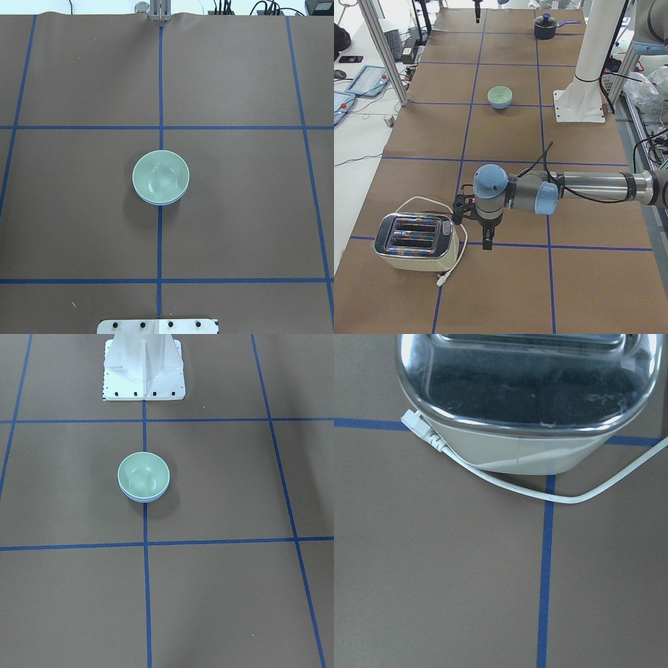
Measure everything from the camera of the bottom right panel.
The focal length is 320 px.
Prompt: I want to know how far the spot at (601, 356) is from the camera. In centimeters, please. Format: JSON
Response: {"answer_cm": 18.0}

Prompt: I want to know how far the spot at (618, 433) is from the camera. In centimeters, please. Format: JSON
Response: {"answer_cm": 36.4}

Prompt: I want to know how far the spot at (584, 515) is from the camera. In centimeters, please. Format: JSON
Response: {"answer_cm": 36.0}

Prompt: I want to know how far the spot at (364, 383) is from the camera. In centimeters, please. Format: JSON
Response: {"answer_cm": 38.1}

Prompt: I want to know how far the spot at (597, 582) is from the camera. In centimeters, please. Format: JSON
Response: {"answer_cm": 35.5}

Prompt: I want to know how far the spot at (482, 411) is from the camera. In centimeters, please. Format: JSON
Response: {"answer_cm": 18.1}

